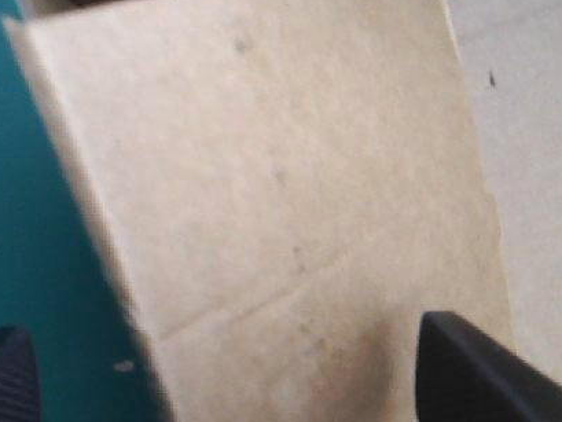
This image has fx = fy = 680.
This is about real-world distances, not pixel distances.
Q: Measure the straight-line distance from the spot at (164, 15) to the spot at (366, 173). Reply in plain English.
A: It's about 5.7 centimeters.
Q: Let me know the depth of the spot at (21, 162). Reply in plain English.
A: Approximately 18.3 centimeters.
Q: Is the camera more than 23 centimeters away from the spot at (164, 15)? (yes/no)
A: No.
